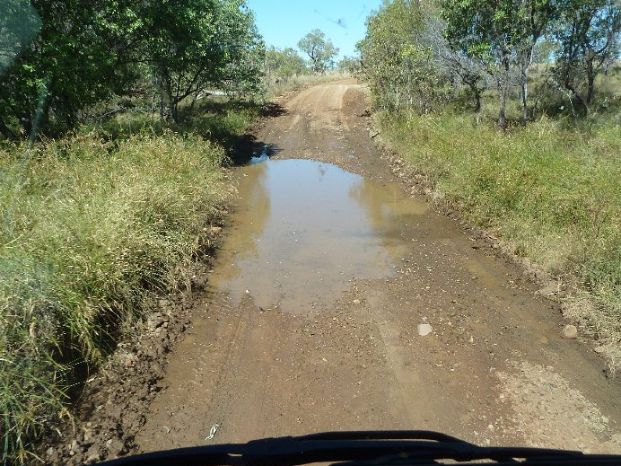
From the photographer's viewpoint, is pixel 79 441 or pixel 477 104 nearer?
pixel 79 441

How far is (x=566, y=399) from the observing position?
12.7ft

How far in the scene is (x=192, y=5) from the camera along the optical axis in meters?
11.8

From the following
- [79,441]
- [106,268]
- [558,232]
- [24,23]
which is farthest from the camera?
[24,23]

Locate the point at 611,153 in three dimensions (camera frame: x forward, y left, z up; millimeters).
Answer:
(8459, -5697, 1496)

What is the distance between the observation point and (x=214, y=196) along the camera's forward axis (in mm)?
8714

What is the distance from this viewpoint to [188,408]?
387 centimetres

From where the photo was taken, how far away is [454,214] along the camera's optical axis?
8.52m

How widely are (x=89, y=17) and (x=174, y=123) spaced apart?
5542 millimetres

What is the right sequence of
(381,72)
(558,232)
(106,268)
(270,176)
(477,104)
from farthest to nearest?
(381,72)
(477,104)
(270,176)
(558,232)
(106,268)

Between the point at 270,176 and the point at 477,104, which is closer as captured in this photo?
the point at 270,176

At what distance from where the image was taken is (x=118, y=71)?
37.4ft

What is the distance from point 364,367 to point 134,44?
33.5 ft

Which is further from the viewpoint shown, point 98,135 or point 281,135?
point 281,135

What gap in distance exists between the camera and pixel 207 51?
13.6 metres

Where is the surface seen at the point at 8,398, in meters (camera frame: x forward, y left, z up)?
(3.12, 2.11, -1.16)

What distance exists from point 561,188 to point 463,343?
3.80 meters

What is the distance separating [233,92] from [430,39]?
10.5m

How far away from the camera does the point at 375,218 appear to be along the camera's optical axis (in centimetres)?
872

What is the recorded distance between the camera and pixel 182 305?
5.46 meters

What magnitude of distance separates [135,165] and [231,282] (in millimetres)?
3231

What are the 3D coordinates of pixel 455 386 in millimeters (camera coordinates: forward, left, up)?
(4059, -1313, -1390)

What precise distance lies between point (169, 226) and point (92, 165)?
1.94 metres
